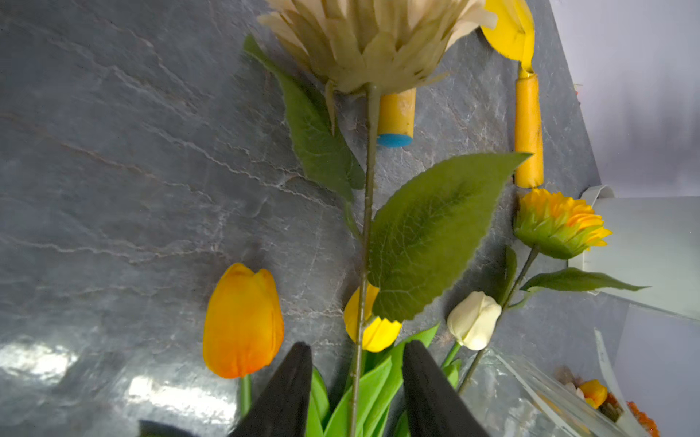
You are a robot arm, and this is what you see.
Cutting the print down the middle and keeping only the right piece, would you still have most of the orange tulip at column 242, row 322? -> no
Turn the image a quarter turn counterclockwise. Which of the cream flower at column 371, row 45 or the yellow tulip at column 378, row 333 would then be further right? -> the yellow tulip
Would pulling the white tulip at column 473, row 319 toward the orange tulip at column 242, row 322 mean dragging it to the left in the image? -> yes
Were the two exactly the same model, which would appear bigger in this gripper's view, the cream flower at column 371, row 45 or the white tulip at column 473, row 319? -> the cream flower
